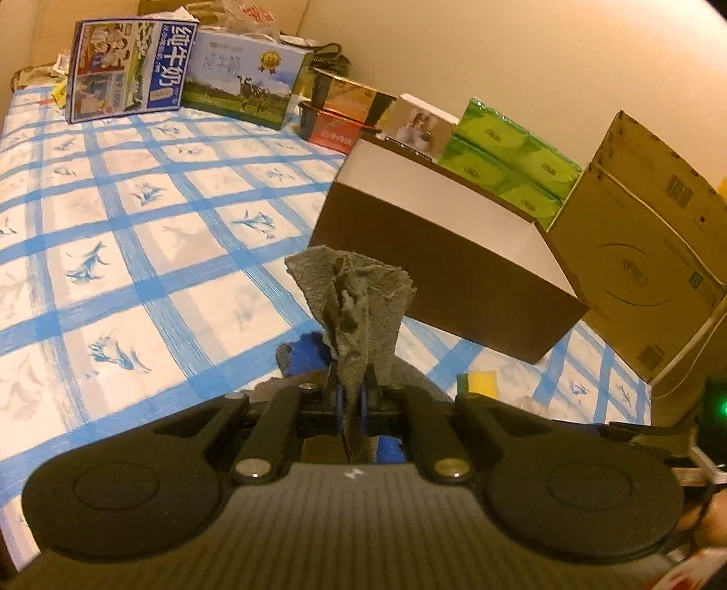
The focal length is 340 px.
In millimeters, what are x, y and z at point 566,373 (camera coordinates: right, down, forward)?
(320, 129, 426)

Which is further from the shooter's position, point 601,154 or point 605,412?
point 601,154

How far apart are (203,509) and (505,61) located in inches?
53.60

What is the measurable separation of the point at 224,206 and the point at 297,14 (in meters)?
1.610

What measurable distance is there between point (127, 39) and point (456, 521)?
0.801m

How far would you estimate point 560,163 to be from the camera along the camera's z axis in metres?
0.538

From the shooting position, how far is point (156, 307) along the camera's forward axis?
26.8 cm

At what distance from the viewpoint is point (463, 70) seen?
104.5 centimetres

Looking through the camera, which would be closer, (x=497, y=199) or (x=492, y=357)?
(x=492, y=357)

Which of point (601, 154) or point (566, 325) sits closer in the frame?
point (566, 325)

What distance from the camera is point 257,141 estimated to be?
62.7 cm

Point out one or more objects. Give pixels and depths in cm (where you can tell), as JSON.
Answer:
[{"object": "blue checked sheet", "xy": [136, 254], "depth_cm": 30.1}, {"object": "dark grey cloth", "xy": [352, 305]}]

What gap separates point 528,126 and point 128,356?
1.263 m

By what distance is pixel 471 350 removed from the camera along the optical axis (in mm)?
386

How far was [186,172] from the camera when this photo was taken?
449 millimetres

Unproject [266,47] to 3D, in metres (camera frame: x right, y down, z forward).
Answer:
(-0.191, -0.532, 0.597)

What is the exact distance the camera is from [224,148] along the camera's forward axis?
0.552m

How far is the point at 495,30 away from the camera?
2.953 feet
